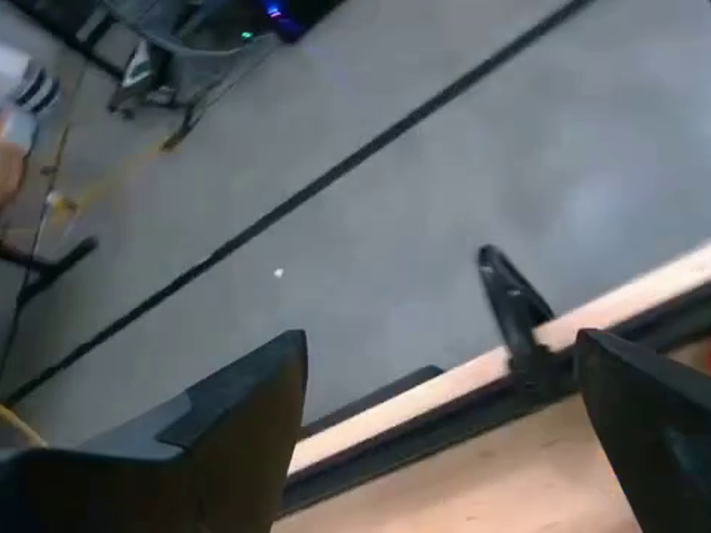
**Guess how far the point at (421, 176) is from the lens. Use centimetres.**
approximately 154.0cm

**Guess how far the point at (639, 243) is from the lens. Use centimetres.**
approximately 105.2cm

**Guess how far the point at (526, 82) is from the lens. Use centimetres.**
approximately 144.7cm

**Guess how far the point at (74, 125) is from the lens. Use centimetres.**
approximately 347.2cm

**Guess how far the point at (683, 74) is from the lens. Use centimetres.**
approximately 114.9cm

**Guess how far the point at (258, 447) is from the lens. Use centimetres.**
approximately 8.0cm

